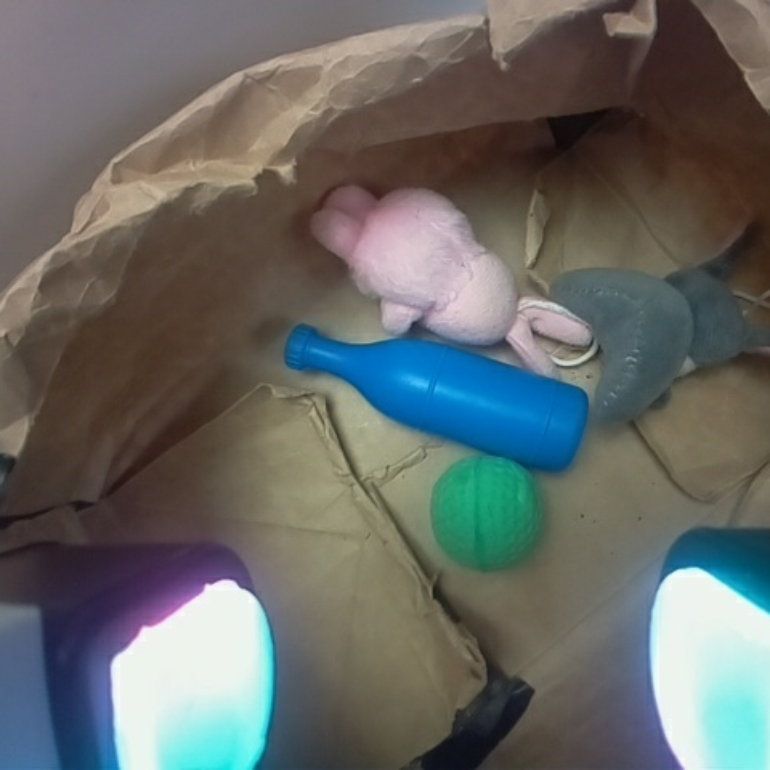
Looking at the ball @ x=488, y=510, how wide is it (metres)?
Approximately 0.037 metres

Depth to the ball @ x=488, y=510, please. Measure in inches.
Approximately 6.7 inches

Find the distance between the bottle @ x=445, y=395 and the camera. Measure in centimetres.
Approximately 18.3 centimetres

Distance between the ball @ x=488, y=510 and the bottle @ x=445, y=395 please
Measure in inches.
Approximately 1.6 inches

